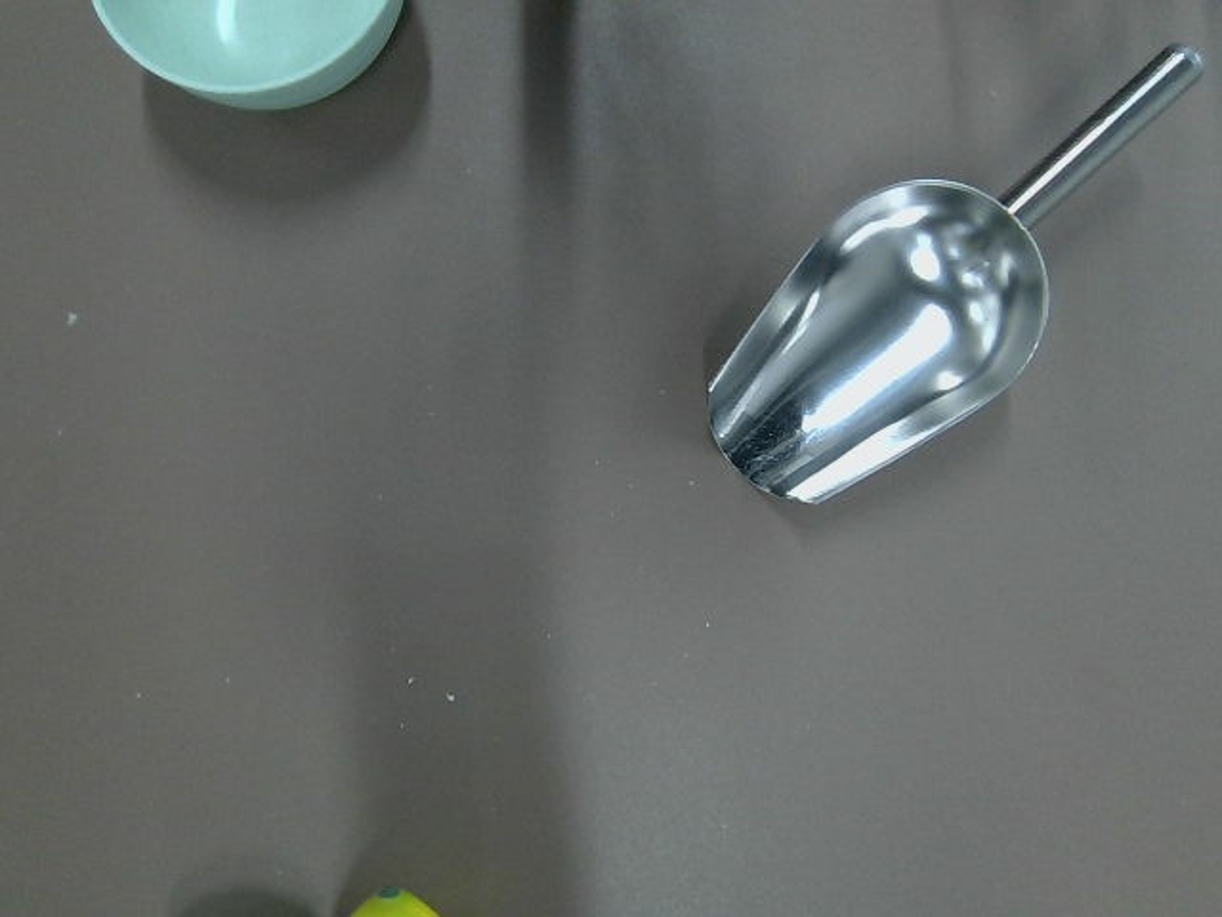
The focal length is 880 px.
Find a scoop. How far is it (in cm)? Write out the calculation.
Position in the image: (879, 342)
Endpoints: (907, 182), (1034, 352)
Size in the image = sqrt((1034 - 907)^2 + (352 - 182)^2) = 212 px
Real size: about 8.6 cm
Distance = focal length * real size / size in the image = 880 * 8.6 / 212 = 35.7 cm
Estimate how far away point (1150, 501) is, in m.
0.386
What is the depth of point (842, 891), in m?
0.379
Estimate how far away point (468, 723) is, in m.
0.389
